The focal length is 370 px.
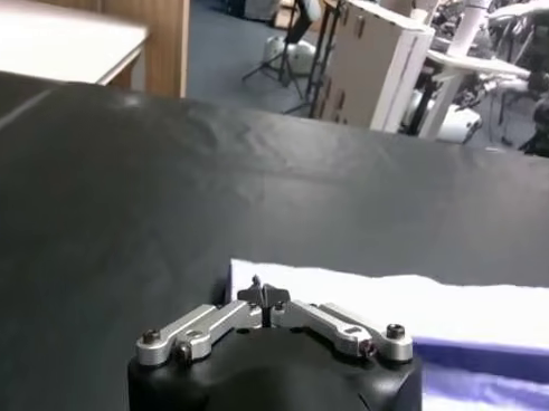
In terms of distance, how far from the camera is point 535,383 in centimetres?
27.3

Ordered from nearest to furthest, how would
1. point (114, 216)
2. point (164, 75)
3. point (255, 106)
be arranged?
point (114, 216) → point (164, 75) → point (255, 106)

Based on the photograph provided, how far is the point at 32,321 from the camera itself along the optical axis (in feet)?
0.806

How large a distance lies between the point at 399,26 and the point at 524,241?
1.026m

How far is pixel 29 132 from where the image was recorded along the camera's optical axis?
431 mm

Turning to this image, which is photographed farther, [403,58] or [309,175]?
[403,58]

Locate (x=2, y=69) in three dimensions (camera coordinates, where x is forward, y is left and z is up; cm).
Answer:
(58.2, 45.7, 22.8)

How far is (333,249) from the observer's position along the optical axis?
1.236 ft

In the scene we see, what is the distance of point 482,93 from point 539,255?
2.074m

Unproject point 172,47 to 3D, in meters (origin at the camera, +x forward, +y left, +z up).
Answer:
(1.020, 0.288, 0.447)

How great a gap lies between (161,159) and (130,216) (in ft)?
0.372

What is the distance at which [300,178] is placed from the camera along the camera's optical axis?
0.474 meters

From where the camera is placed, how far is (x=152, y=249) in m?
0.323

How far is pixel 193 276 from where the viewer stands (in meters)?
0.309

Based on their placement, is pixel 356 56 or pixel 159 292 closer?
pixel 159 292

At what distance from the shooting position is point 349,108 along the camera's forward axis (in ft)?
5.378

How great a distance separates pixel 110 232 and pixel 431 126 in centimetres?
159.3

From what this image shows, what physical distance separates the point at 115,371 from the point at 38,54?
69.3 centimetres

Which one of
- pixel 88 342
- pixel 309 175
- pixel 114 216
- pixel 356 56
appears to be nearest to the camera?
pixel 88 342

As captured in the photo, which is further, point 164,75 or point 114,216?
point 164,75

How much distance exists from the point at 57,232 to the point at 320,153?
359mm

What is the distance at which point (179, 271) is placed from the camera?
30.9 cm

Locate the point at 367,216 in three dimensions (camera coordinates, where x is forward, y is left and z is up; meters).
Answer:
(0.436, -0.107, -0.012)
